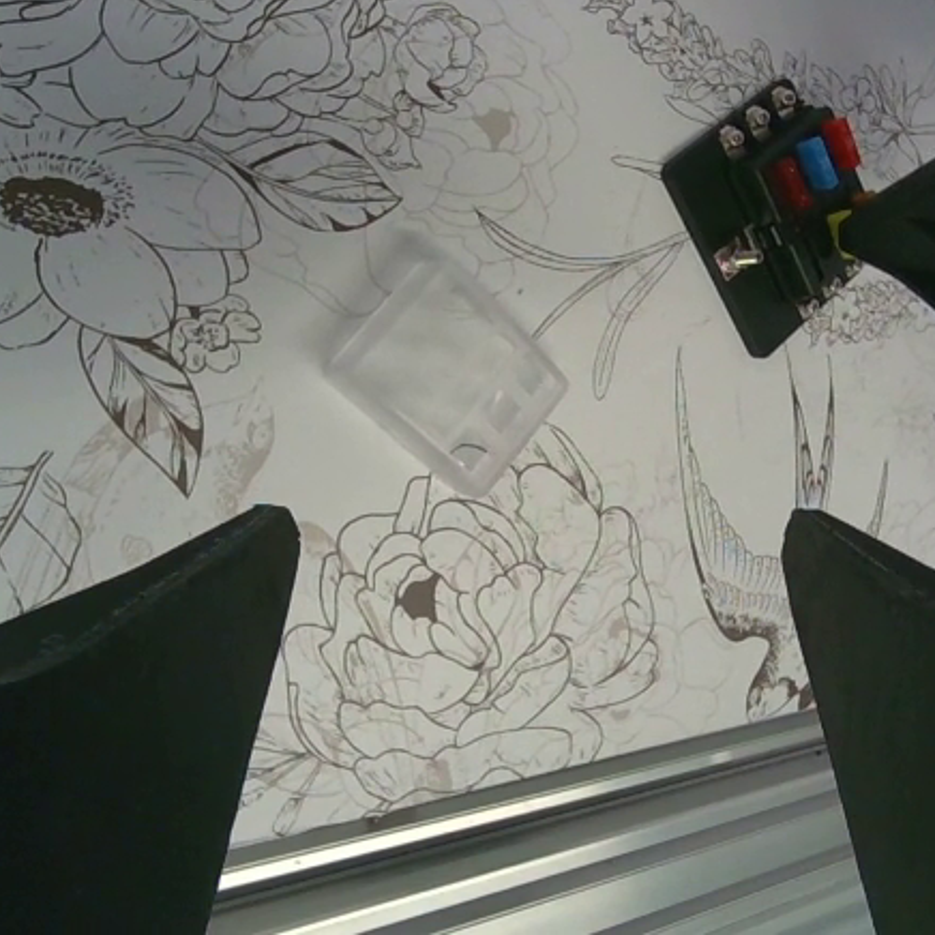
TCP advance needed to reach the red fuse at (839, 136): 0.20 m
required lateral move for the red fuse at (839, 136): Right
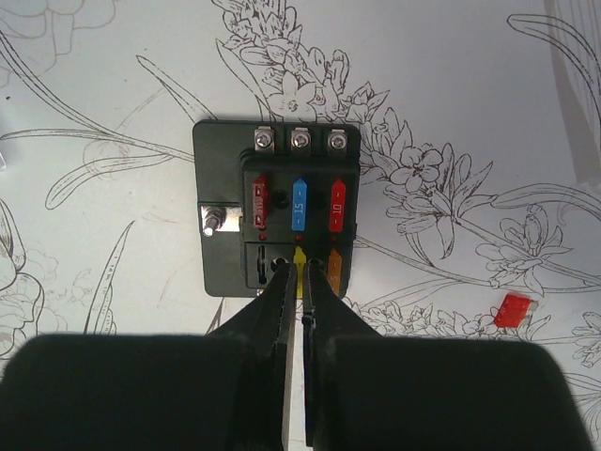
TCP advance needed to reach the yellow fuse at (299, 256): 0.01 m
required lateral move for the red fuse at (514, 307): Right
